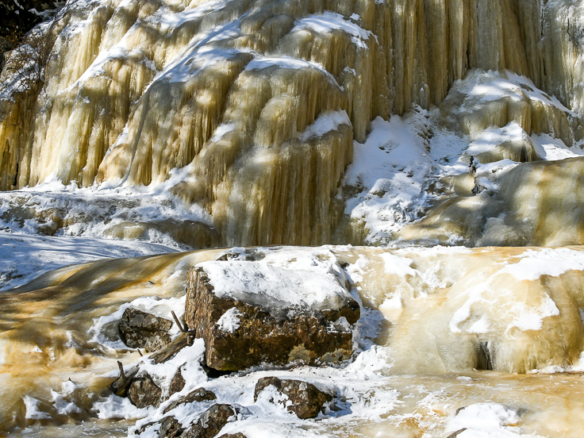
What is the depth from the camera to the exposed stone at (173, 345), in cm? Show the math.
Opposite edges: (151, 359), (194, 332)
Real size across the line of sight ≈ 37.3 cm
Size in the image = sqrt((194 - 151)^2 + (359 - 332)^2) = 51 px
Focal length ≈ 640 px
Depth = focal length * real size / size in the image = 640 * 37.3 / 51 = 468.1 cm
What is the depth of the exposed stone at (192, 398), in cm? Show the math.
Opposite edges: (163, 410), (216, 396)
Real size across the line of sight ≈ 34.9 cm
Size in the image = sqrt((216 - 163)^2 + (410 - 396)^2) = 55 px
Depth = focal length * real size / size in the image = 640 * 34.9 / 55 = 406.1 cm
